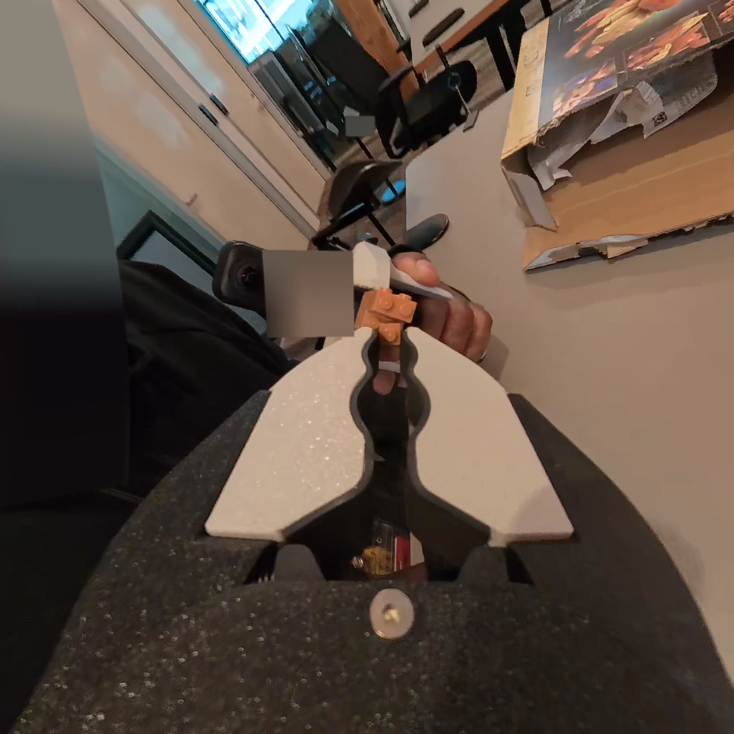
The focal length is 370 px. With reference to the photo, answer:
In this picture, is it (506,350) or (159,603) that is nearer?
(159,603)

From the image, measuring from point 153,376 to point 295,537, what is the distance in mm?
270

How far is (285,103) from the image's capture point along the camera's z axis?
5.045 ft

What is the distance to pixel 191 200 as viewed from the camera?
7.757 ft

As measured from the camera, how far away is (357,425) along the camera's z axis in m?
0.086

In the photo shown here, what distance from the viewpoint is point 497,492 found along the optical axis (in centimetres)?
7.0

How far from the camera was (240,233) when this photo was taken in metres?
2.684

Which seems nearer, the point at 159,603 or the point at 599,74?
the point at 159,603

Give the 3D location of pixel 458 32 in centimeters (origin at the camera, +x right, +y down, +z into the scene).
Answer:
(34.4, -124.4, 132.1)

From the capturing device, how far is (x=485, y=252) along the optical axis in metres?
0.386

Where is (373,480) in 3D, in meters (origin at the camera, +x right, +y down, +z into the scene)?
(0.007, 0.092, 0.303)

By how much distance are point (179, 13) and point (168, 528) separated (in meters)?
4.390

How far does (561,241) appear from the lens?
31.9cm

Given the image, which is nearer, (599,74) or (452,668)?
(452,668)

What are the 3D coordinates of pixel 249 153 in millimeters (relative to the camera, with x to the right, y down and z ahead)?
(-925, -1709, 2982)

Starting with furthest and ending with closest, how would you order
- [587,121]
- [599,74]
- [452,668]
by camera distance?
[587,121] > [599,74] > [452,668]

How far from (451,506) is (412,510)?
0.011 m

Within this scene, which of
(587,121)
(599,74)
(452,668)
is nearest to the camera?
(452,668)

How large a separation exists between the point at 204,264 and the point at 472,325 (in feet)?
2.053

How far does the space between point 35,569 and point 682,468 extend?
1.114 feet

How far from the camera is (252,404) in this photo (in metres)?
0.093

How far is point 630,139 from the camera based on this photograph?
0.335m

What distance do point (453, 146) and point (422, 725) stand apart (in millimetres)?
684
